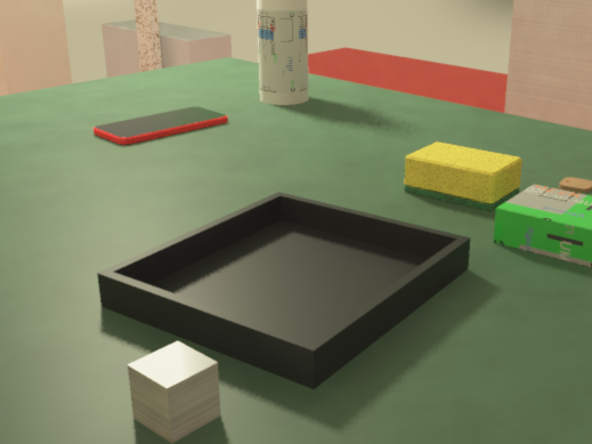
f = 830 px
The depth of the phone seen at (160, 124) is 93.8 centimetres.
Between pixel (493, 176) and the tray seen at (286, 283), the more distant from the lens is pixel (493, 176).
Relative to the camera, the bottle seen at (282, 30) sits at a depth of 102.0 centimetres.
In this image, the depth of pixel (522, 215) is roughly 60.8 centimetres.
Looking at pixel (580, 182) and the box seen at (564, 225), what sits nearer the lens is the box seen at (564, 225).
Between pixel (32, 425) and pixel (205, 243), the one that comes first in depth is pixel (32, 425).
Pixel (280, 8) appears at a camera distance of 101.1 centimetres.
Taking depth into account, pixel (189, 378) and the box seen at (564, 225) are 31.6 centimetres apart.
